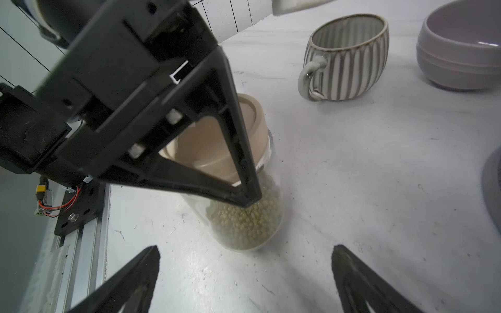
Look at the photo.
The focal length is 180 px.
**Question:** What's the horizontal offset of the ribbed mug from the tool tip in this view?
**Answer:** 11.9 centimeters to the right, approximately.

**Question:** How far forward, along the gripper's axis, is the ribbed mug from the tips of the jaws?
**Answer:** The ribbed mug: 16.9 centimeters.

